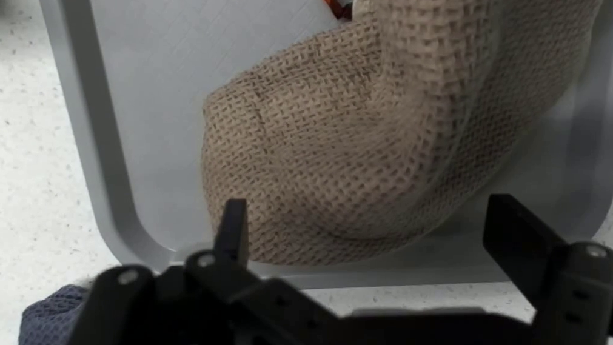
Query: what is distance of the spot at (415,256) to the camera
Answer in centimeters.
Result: I'd estimate 28.8 cm.
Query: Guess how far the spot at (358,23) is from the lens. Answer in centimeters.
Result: Around 22.4 cm.
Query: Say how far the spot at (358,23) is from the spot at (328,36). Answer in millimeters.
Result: I'd say 16 mm.
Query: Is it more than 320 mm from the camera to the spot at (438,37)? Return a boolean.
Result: False
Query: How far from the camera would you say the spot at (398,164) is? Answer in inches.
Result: Roughly 6.3 in.
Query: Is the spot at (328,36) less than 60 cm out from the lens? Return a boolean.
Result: True
